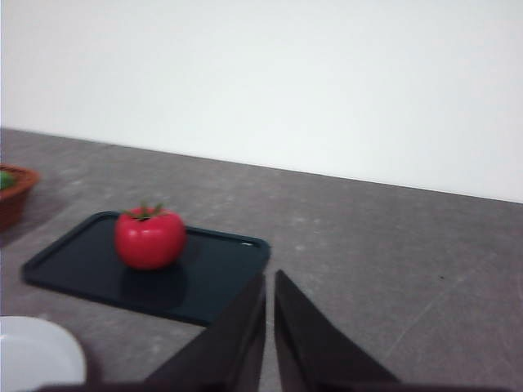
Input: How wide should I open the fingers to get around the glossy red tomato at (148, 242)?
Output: 7.8 centimeters.
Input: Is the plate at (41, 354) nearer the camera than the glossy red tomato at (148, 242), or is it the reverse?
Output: The plate.
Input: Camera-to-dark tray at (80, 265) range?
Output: 44.2 centimeters.
